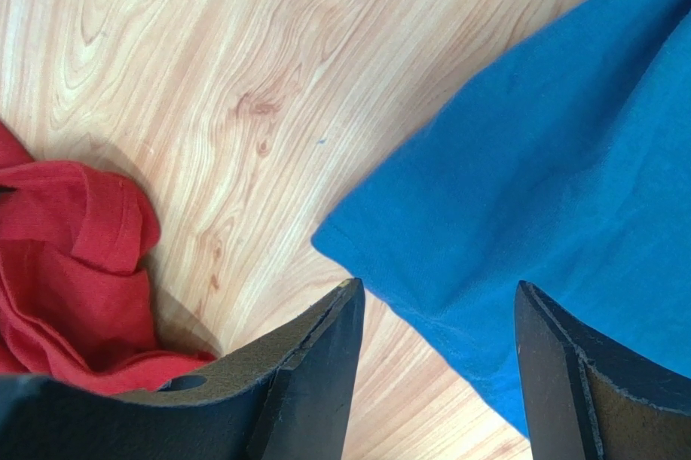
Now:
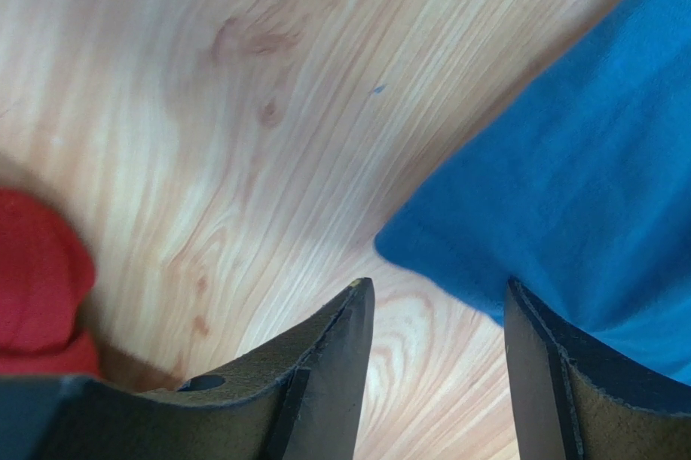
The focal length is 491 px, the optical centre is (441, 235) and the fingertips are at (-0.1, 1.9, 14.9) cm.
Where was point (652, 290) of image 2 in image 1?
[462, 289]
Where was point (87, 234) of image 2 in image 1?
[158, 209]
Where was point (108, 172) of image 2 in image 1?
[175, 172]
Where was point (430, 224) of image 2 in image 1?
[345, 229]
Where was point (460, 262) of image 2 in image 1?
[360, 257]
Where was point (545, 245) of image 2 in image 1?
[403, 252]
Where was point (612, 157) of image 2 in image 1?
[439, 197]
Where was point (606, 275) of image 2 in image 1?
[438, 277]
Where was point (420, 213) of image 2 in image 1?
[339, 221]
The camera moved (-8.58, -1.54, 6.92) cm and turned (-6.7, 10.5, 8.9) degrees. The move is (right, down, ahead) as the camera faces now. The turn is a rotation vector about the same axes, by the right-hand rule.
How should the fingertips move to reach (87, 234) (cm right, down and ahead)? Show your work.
Match in image 1: (158, 209)
Lens distortion: small
Corrected for the turn = (158, 209) rotated by (6.7, -10.5, -8.9) degrees = (14, 202)
Shift in x = 14 - 87 = -73 px
Pixels from centre = 14 - 441 = -427 px
Depth = (focal length × move right - pixels from centre × move ahead) / shift = (491 × (-8.58) - (-427) × 6.92) / (-73) = (-4212.78 - (-2954.84)) / (-73) = -1257.94 / (-73) = 17.2 cm
Right of the camera ≈ -12.6 cm
Down from the camera ≈ 0.0 cm
From the fingertips = (right, down, depth) - fingertips = (-12.6, 0.0, 17.2) - (-0.1, 1.9, 14.9) = (-12.5, -1.9, 2.3) cm
Would the fingertips close on that exact spot? no
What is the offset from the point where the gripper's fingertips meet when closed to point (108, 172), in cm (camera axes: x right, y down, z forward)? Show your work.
Match in image 1: (175, 172)
Lens distortion: small
Corrected for the turn = (175, 172) rotated by (6.7, -10.5, -8.9) degrees = (25, 157)
Shift in x = 25 - 108 = -83 px
Pixels from centre = 25 - 441 = -416 px
Depth = (focal length × move right - pixels from centre × move ahead) / shift = (491 × (-8.58) - (-416) × 6.92) / (-83) = (-4212.78 - (-2878.72)) / (-83) = -1334.06 / (-83) = 16.1 cm
Right of the camera ≈ -11.1 cm
Down from the camera ≈ -2.1 cm
From the fingertips = (right, down, depth) - fingertips = (-11.1, -2.1, 16.1) - (-0.1, 1.9, 14.9) = (-11.0, -4.0, 1.2) cm
Would the fingertips close on that exact spot? no
